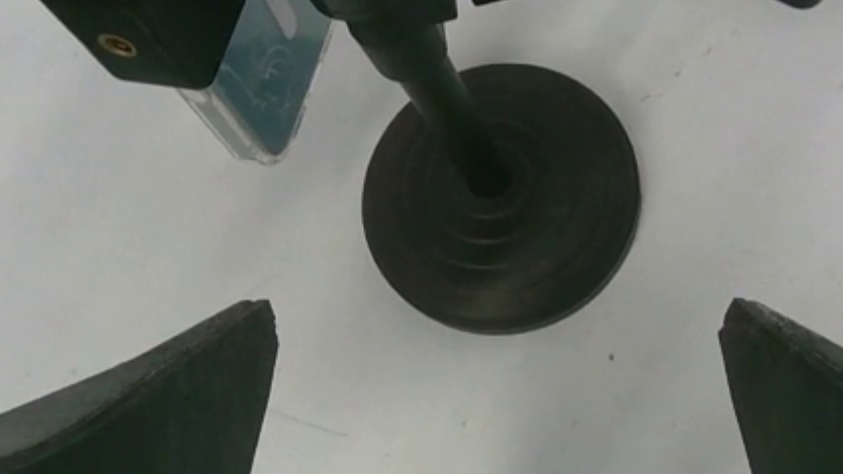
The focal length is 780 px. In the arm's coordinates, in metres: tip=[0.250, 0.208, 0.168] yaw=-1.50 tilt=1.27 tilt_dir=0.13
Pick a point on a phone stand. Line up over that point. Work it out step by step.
Phone stand: at (434, 75)
Going straight down, the gripper lands at: (585, 421)
Error right in the image ≈ -0.024 m
Error up in the image ≈ 0.079 m
Image right, in the arm's axes = (cos(yaw), sin(yaw)) = (cos(-1.50), sin(-1.50)) = (0.071, -0.997)
Image up, in the arm's axes = (-sin(yaw), cos(yaw)) = (0.997, 0.071)
Move = error right × image right + error up × image up = -0.024 × (0.071, -0.997) + 0.079 × (0.997, 0.071) = (0.077, 0.030) m
New position = tip + move = (0.250, 0.208) + (0.077, 0.030) = (0.327, 0.238) m
Length of the move = √(0.077² + 0.030²) = 0.083 m
Already lined up (within 0.02 m)? 0.083 ≥ 0.02, so no
